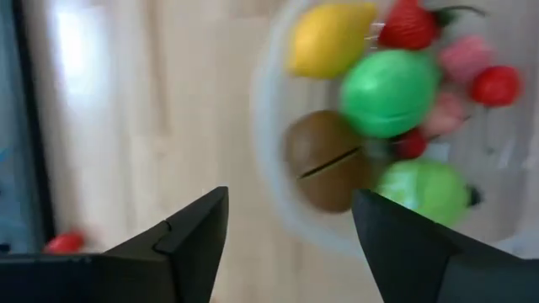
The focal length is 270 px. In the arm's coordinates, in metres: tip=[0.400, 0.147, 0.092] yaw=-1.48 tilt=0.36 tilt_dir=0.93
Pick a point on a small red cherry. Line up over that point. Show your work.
Small red cherry: pixel (410, 142)
Going straight down, the gripper lands at: (315, 175)
Error right in the image ≈ 0.056 m
Error up in the image ≈ 0.020 m
Image right, in the arm's axes = (cos(yaw), sin(yaw)) = (cos(-1.48), sin(-1.48)) = (0.091, -0.996)
Image up, in the arm's axes = (-sin(yaw), cos(yaw)) = (0.996, 0.091)
Move = error right × image right + error up × image up = 0.056 × (0.091, -0.996) + 0.020 × (0.996, 0.091) = (0.025, -0.054) m
Target = tip + move = (0.400, 0.147) + (0.025, -0.054) = (0.425, 0.093) m
Distance to move = √(0.025² + (-0.054)²) = 0.060 m
Lined up before the move (within 0.02 m)? 0.060 ≥ 0.02, so no
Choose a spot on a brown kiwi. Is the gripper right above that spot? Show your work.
Brown kiwi: pixel (326, 160)
Going straight down, the gripper lands at: (315, 175)
Error right in the image ≈ 0.007 m
Error up in the image ≈ 0.009 m
Image right, in the arm's axes = (cos(yaw), sin(yaw)) = (cos(-1.48), sin(-1.48)) = (0.091, -0.996)
Image up, in the arm's axes = (-sin(yaw), cos(yaw)) = (0.996, 0.091)
Move = error right × image right + error up × image up = 0.007 × (0.091, -0.996) + 0.009 × (0.996, 0.091) = (0.010, -0.006) m
Target = tip + move = (0.400, 0.147) + (0.010, -0.006) = (0.410, 0.141) m
Distance to move = √(0.010² + (-0.006)²) = 0.012 m
Lined up (within 0.02 m)? 0.012 < 0.02, so yes
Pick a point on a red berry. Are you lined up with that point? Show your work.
Red berry: pixel (494, 91)
Going straight down, the gripper lands at: (315, 175)
Error right in the image ≈ 0.099 m
Error up in the image ≈ 0.049 m
Image right, in the arm's axes = (cos(yaw), sin(yaw)) = (cos(-1.48), sin(-1.48)) = (0.091, -0.996)
Image up, in the arm's axes = (-sin(yaw), cos(yaw)) = (0.996, 0.091)
Move = error right × image right + error up × image up = 0.099 × (0.091, -0.996) + 0.049 × (0.996, 0.091) = (0.058, -0.094) m
Target = tip + move = (0.400, 0.147) + (0.058, -0.094) = (0.458, 0.053) m
Distance to move = √(0.058² + (-0.094)²) = 0.110 m
Lined up (within 0.02 m)? 0.110 ≥ 0.02, so no
